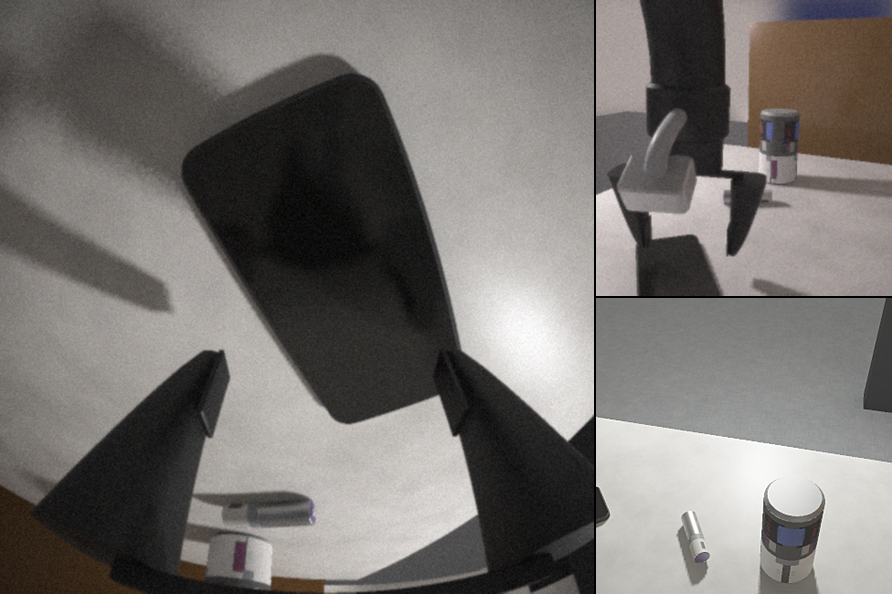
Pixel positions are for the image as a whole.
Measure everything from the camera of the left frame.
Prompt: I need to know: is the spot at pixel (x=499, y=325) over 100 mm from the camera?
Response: Yes

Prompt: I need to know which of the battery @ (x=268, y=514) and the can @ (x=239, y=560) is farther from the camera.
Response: The can

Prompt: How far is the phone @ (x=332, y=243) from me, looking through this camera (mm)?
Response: 107 mm

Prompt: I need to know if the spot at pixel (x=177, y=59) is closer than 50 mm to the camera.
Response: No

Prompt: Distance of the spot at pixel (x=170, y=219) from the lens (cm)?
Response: 11 cm

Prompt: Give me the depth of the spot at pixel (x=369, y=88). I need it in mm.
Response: 81 mm

